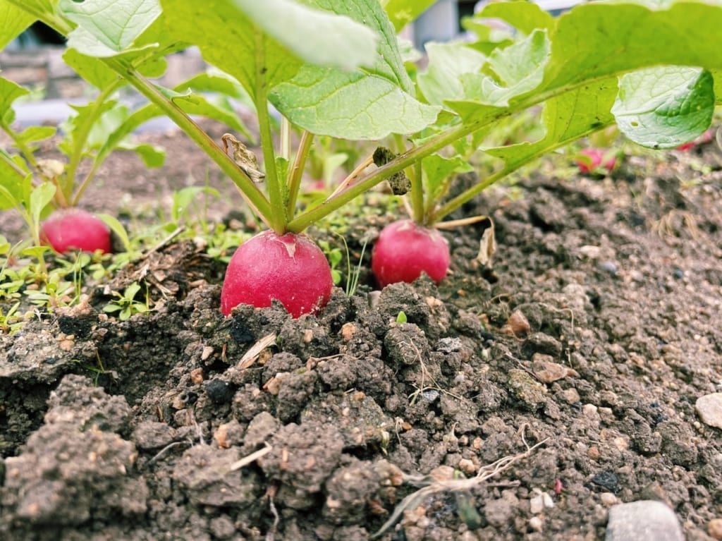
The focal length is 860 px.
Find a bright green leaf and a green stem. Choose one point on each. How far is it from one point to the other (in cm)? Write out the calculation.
Bright green leaf: at (351, 106), depth ≈ 22.7 cm
Green stem: at (267, 140), depth ≈ 22.6 cm
Gap across the image ≈ 2.4 cm
Depth gap = 22.7 - 22.6 = 0.1 cm
Straight-line distance = √(gap across the image² + depth gap²) = √(2.4² + 0.1²) = 2.4 cm
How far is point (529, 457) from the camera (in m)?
0.221
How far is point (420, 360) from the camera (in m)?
0.235
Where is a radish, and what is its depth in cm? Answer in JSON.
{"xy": [277, 274], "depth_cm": 24.1}
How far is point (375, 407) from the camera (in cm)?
22.2
